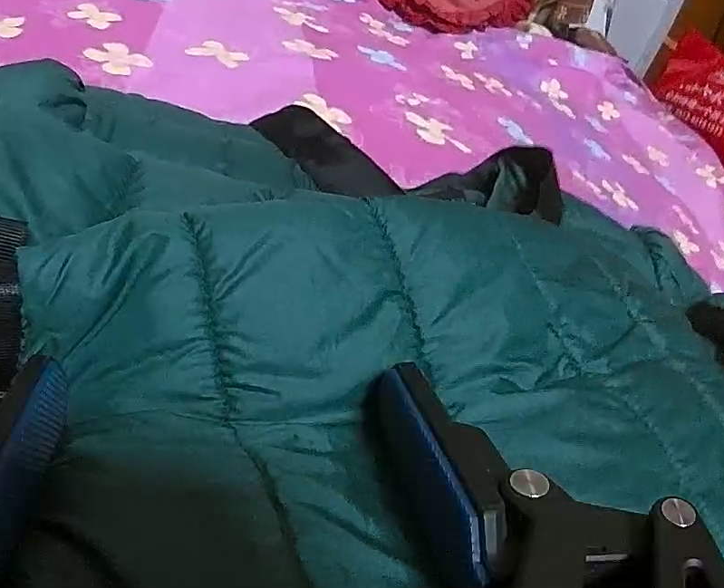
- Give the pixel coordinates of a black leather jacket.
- No black leather jacket in view, so I can't say.
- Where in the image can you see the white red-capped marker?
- I can't tell, because I don't see any white red-capped marker.
